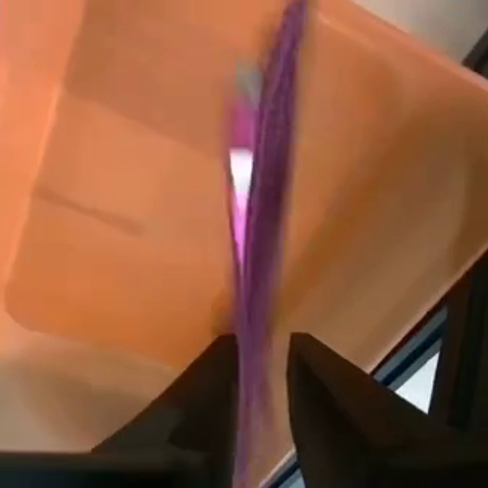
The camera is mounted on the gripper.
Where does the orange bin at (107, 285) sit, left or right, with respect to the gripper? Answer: left
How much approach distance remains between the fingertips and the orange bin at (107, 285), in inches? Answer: 4 inches
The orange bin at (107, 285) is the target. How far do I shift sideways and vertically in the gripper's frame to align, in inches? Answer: left by 2 inches, then down by 1 inch
